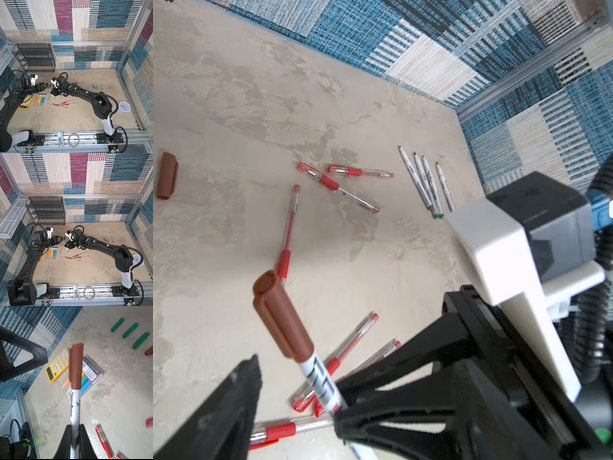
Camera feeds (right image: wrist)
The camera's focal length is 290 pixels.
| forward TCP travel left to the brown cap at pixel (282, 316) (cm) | 2.4 |
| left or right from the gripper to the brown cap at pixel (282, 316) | left |
